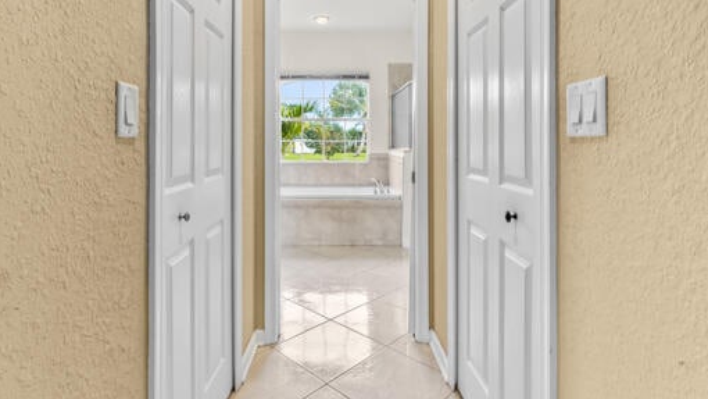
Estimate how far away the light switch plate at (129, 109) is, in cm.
91.7
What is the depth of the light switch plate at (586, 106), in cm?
85.9
